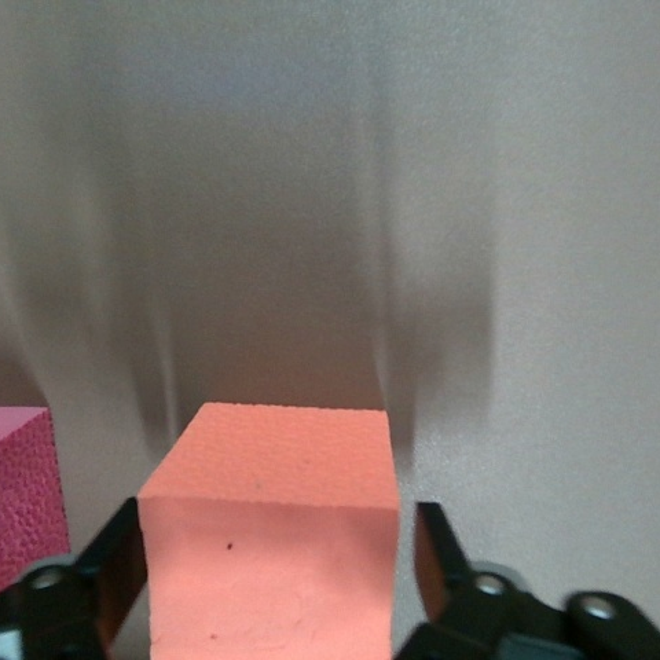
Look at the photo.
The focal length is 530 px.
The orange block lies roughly 5.4 cm from the fingertips.
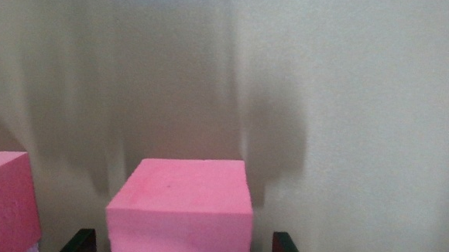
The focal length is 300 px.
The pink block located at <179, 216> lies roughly 5.5 cm from the fingertips.
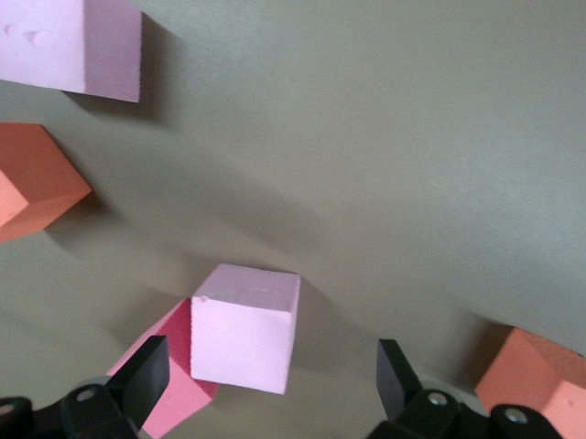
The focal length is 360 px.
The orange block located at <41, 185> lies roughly 19.4 cm from the fingertips.
